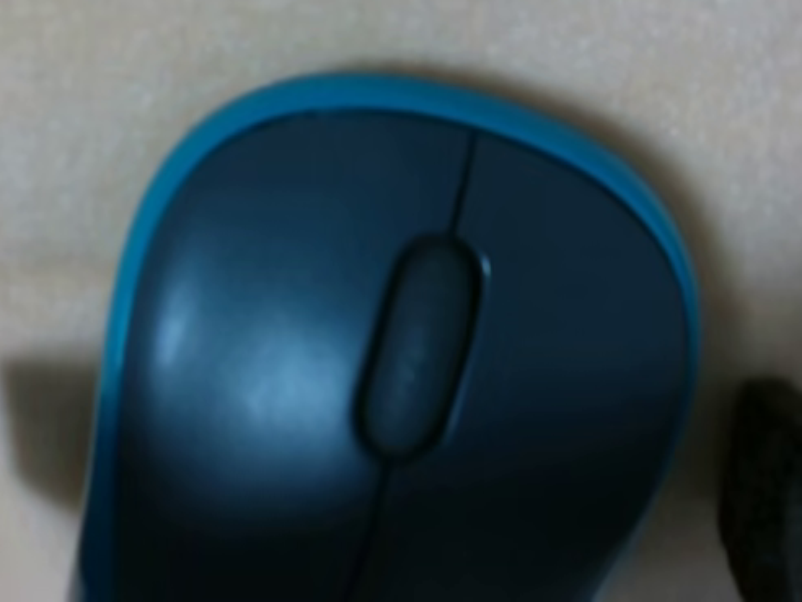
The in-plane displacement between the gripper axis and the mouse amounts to 0.5 cm to the right and 2.3 cm up.
